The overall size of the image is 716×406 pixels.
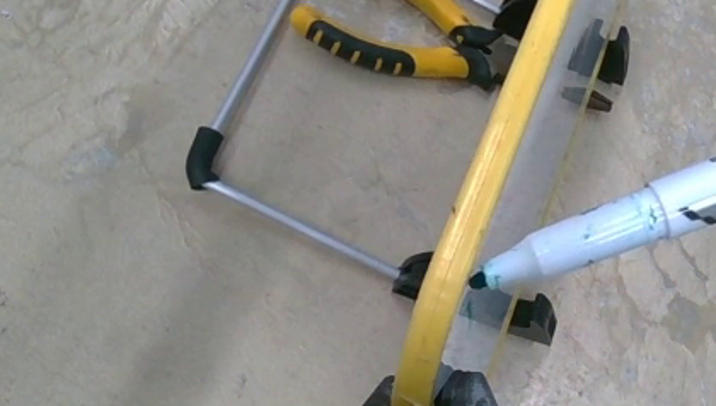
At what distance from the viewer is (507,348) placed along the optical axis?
325mm

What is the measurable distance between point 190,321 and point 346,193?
0.283ft

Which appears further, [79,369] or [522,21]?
[522,21]

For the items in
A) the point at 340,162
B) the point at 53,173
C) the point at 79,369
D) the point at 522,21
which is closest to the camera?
the point at 79,369

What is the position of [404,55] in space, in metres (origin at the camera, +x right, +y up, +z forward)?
(0.023, 0.068, 0.349)

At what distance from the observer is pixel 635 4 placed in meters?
0.403

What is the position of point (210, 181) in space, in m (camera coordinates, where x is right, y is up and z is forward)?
(-0.060, 0.008, 0.320)

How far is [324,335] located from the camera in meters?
0.311

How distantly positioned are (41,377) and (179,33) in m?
0.155

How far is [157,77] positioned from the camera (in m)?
0.336

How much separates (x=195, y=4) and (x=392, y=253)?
142 mm

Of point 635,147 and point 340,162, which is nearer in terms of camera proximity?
point 340,162

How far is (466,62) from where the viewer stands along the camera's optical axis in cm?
35.7

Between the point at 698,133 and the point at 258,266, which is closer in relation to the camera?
the point at 258,266

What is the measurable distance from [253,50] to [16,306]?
14.5 cm

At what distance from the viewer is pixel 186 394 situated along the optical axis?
294 mm

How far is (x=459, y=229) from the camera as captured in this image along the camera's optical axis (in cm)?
10.1

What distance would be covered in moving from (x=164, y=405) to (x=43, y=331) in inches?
2.05

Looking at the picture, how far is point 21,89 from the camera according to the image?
0.323 metres

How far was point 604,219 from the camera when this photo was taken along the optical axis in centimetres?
10.9

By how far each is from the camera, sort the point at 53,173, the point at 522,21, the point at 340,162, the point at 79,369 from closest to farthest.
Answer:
the point at 79,369, the point at 53,173, the point at 340,162, the point at 522,21

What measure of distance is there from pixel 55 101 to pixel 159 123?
0.040 m

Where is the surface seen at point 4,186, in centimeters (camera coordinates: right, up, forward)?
(-13.5, 0.5, 30.9)
